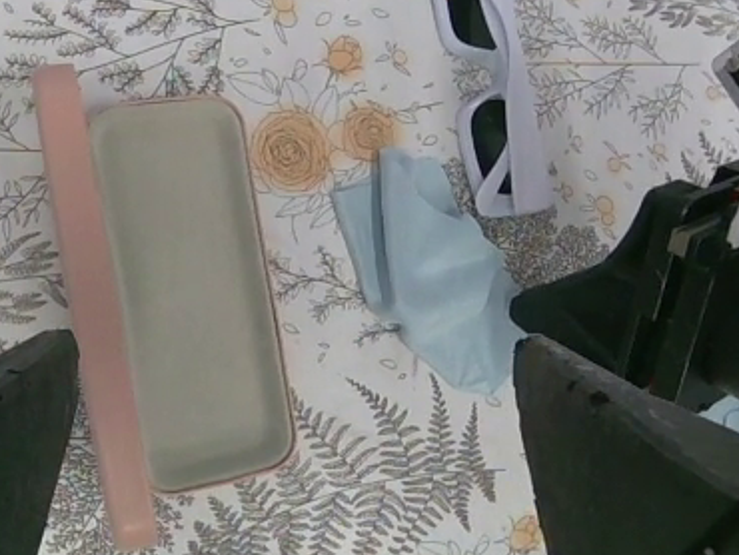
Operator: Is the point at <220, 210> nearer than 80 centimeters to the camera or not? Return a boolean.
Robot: true
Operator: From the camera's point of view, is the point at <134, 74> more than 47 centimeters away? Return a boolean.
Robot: false
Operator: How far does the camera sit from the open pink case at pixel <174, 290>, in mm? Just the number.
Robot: 333
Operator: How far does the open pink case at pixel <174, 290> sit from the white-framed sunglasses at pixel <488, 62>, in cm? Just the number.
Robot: 20.0
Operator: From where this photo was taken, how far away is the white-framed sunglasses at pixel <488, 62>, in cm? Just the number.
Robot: 40.5
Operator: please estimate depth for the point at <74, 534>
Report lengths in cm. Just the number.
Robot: 31.1
